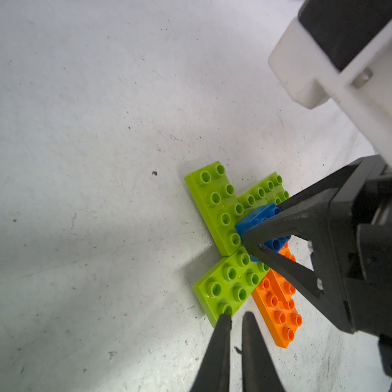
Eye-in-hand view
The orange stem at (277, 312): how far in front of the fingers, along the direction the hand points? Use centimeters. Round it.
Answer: 6 cm.
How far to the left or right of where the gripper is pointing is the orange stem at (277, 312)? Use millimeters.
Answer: 43 mm right.
